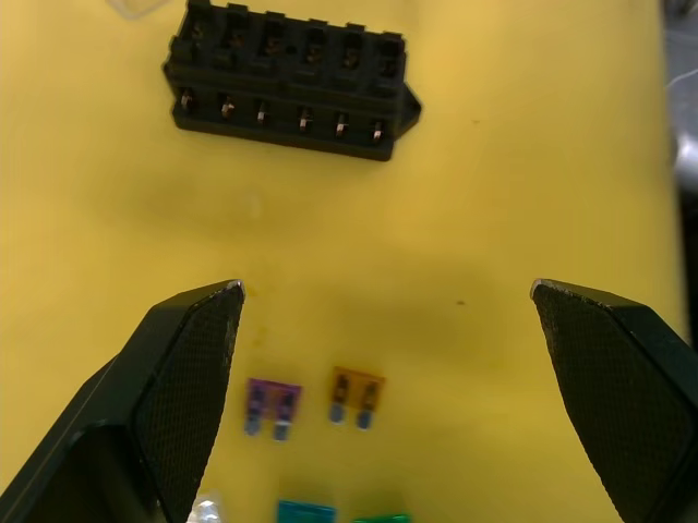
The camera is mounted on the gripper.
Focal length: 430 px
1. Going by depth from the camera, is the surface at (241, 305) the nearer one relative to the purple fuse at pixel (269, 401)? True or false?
true
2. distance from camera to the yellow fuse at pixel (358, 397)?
approx. 13.8 centimeters
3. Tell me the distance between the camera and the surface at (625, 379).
approx. 7.0 centimeters
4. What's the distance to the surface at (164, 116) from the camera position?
approx. 17.1 centimeters
